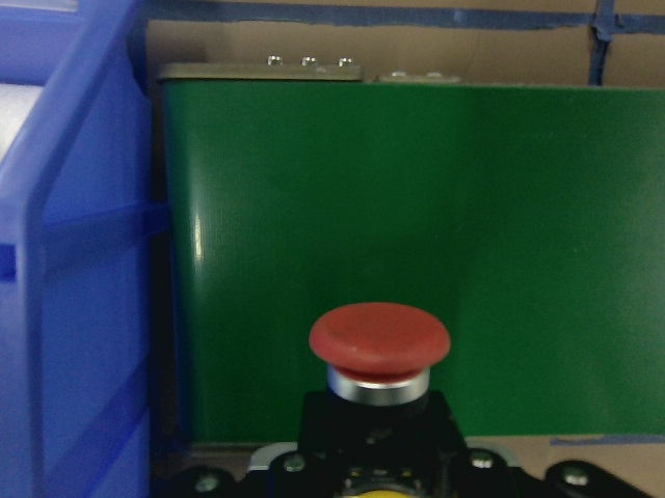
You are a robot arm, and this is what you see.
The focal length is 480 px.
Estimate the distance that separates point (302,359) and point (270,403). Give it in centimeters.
2.4 centimeters.

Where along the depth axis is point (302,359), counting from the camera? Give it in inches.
7.9 inches.

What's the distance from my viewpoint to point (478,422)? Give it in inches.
8.1 inches.

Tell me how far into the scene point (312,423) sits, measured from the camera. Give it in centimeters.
13.5 centimeters.

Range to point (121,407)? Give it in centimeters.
20.6 centimeters.

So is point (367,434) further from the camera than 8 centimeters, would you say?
Yes.

